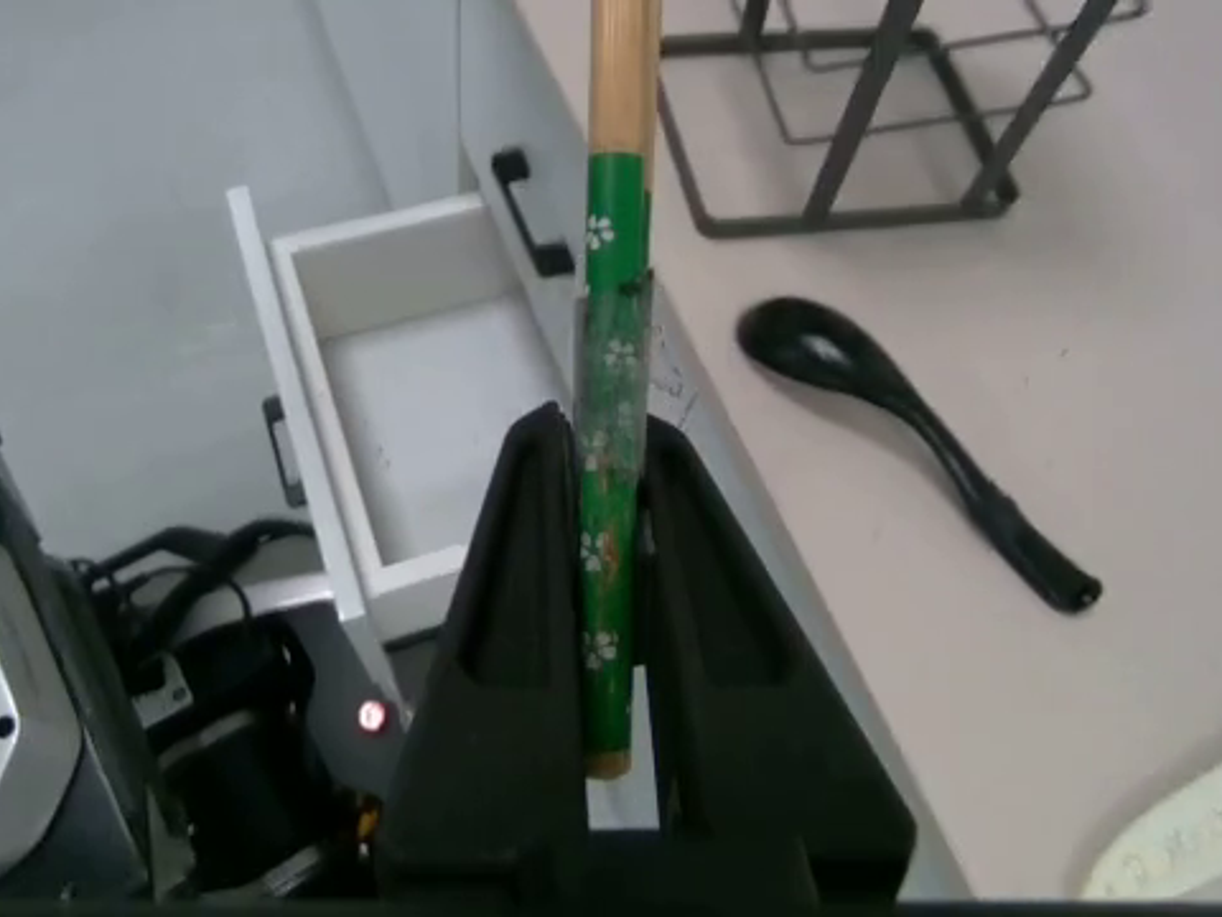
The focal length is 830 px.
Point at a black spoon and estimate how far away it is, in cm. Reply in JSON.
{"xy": [800, 334], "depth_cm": 31.8}
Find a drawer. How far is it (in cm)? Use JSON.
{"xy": [416, 365], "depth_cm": 79.8}
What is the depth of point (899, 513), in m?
0.311
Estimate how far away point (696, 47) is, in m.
0.395
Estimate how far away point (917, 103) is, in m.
0.394
